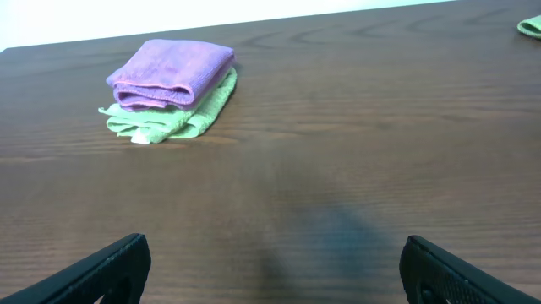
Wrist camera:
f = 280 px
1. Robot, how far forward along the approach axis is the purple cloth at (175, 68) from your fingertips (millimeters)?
250 mm
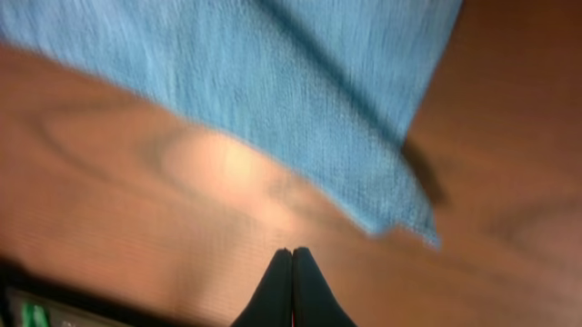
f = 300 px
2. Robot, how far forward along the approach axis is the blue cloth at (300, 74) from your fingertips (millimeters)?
98 mm
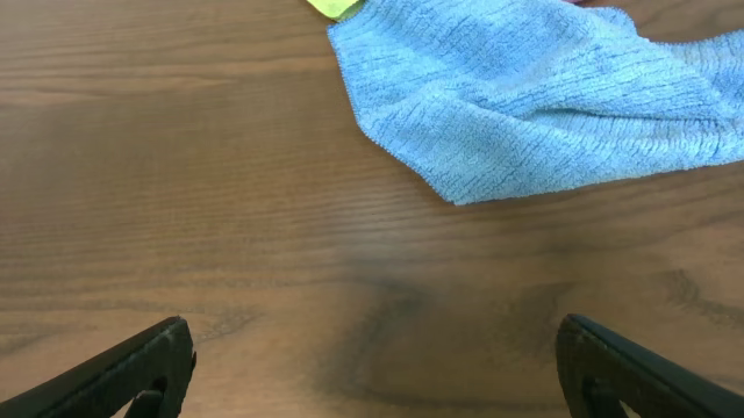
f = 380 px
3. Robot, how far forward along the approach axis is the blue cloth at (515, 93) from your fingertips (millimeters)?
153 mm
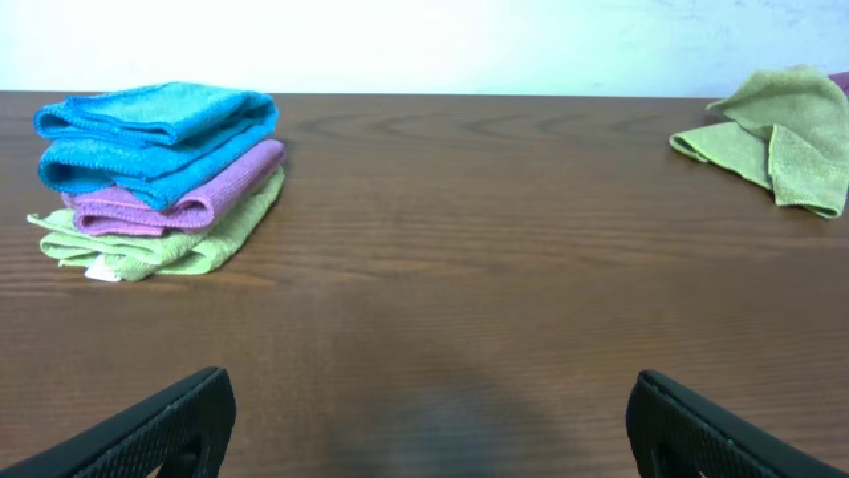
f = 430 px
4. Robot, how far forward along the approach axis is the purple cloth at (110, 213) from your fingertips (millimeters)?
188 mm
